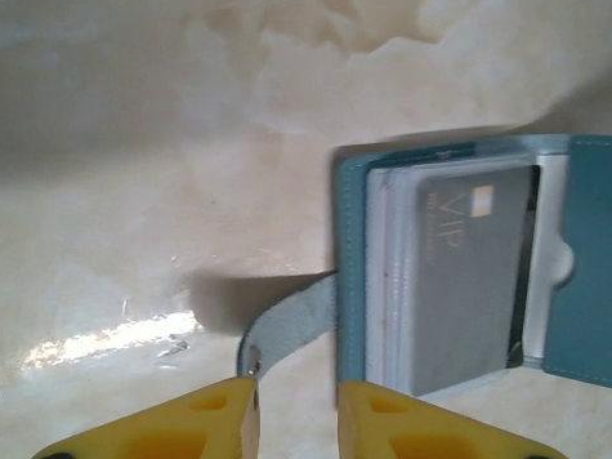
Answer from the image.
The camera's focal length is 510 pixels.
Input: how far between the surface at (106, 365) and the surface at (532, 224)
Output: Roughly 16 cm.
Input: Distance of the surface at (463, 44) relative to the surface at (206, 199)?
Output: Roughly 10 cm in a straight line.
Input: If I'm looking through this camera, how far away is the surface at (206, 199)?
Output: I'd say 16 cm.
